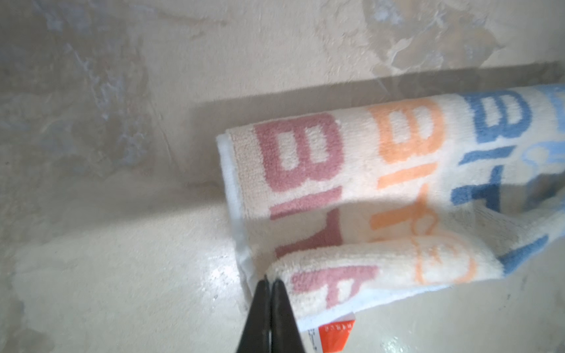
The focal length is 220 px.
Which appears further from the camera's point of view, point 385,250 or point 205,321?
point 205,321

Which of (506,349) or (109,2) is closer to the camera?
(109,2)

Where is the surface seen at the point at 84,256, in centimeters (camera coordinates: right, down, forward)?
(-10.6, 4.0, 11.5)

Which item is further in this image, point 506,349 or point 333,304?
point 506,349

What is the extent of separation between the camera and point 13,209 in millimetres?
102

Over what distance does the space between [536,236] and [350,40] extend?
0.525ft

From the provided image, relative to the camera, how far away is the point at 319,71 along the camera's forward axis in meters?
0.129

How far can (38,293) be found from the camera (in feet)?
0.369

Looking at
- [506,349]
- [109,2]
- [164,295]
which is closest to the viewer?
[109,2]

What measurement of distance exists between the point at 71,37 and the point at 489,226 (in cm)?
25.5

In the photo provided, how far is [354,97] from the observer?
13.9 centimetres

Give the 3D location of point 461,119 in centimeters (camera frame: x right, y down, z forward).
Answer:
(10.2, -3.1, 12.9)

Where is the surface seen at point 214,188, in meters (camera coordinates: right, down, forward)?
(-0.039, 0.006, 0.126)

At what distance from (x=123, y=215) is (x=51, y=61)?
75 mm

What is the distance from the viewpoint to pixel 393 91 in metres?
0.145

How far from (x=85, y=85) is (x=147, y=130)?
3.2cm

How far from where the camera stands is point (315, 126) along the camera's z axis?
109 millimetres

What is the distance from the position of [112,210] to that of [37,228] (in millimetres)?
34

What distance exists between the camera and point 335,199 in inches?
4.79

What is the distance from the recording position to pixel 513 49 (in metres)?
0.165

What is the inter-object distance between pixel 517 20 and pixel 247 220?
0.229m

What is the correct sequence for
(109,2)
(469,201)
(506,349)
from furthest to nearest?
(506,349), (469,201), (109,2)

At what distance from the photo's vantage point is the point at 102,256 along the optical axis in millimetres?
117
